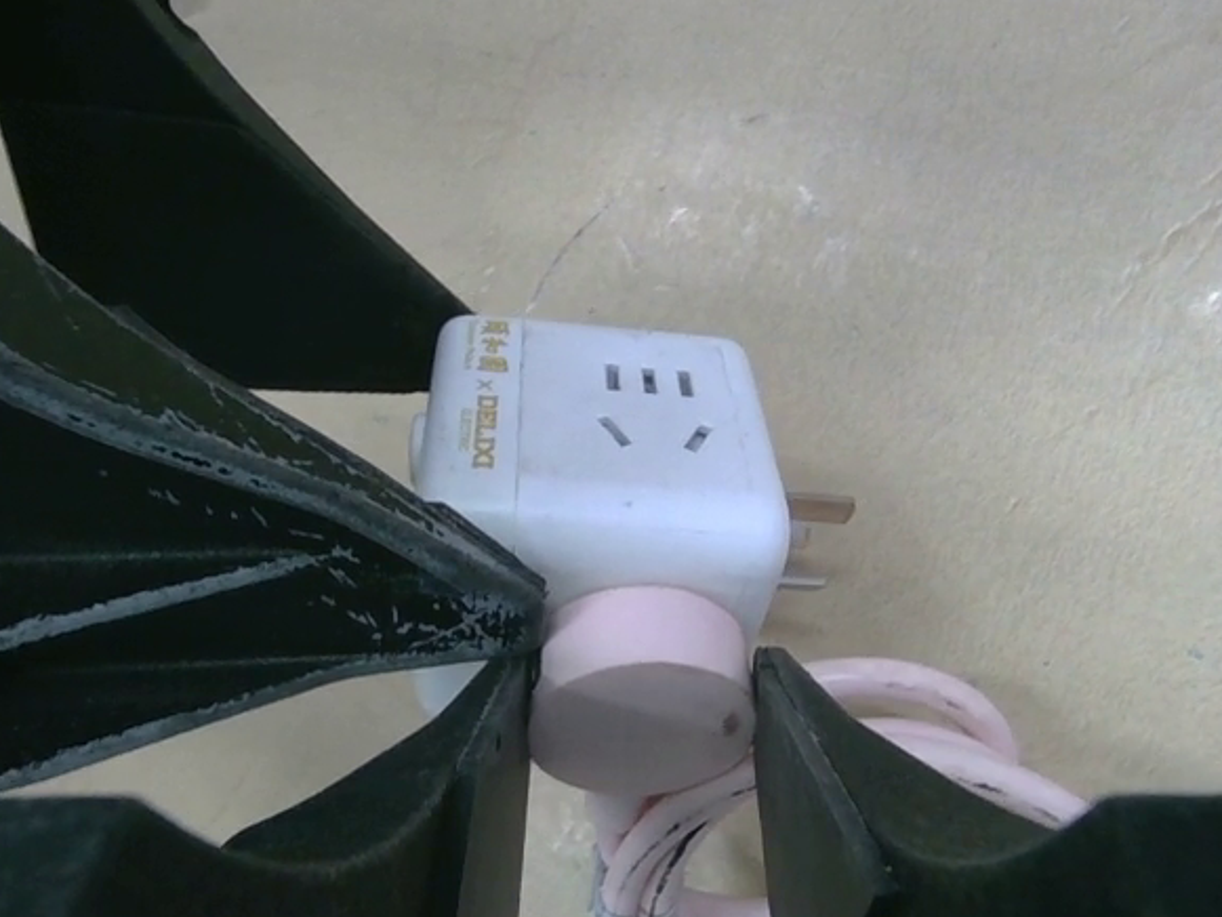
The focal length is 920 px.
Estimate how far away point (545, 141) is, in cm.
24.2
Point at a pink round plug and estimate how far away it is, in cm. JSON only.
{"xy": [644, 695], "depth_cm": 13.2}
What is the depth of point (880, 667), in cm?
16.3
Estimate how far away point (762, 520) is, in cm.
13.9
